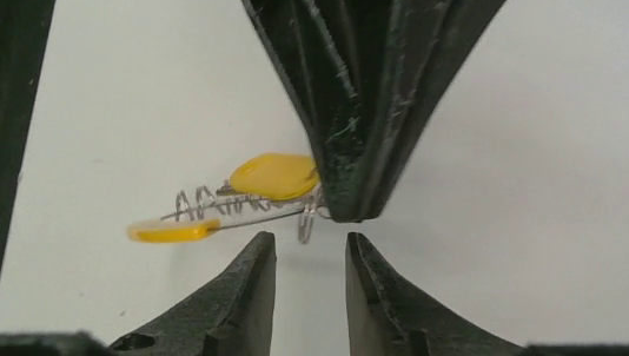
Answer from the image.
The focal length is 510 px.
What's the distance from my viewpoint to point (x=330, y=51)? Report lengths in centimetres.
13.3 centimetres

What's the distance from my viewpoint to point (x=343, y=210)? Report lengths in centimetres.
14.7 centimetres

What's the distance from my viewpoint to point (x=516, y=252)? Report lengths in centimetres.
46.7 centimetres

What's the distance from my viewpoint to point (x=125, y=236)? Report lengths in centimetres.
31.5 centimetres

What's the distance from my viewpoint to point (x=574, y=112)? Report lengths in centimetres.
53.3 centimetres

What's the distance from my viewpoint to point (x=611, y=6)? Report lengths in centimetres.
58.8 centimetres

